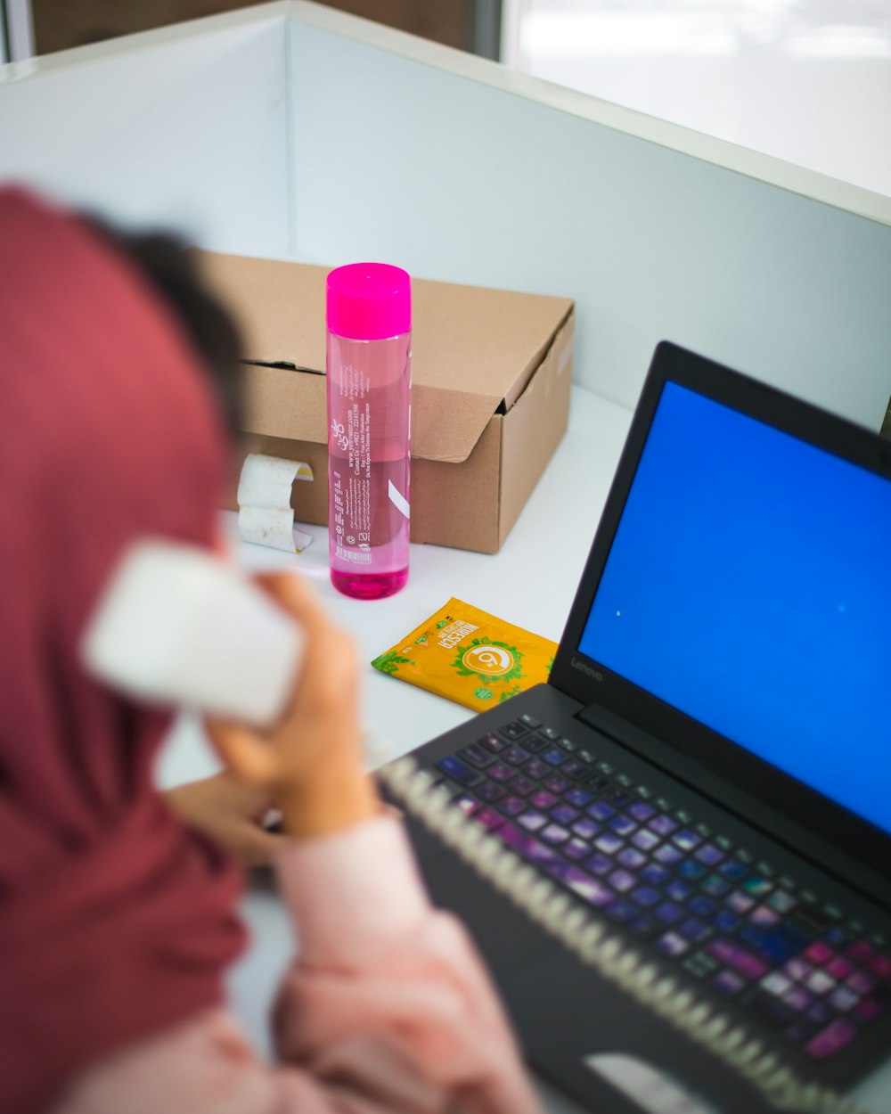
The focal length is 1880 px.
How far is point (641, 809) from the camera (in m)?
1.092
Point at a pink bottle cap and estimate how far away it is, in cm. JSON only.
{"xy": [369, 301], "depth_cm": 124.4}
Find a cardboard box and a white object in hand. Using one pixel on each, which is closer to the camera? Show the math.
Cardboard box: pixel (451, 392), depth ≈ 134.0 cm
White object in hand: pixel (192, 635), depth ≈ 77.3 cm
Comparison: 77.3 < 134.0
Closer to the camera: white object in hand
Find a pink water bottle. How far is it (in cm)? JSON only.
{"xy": [370, 427], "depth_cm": 128.9}
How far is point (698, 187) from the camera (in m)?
1.474
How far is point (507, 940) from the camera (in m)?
1.023
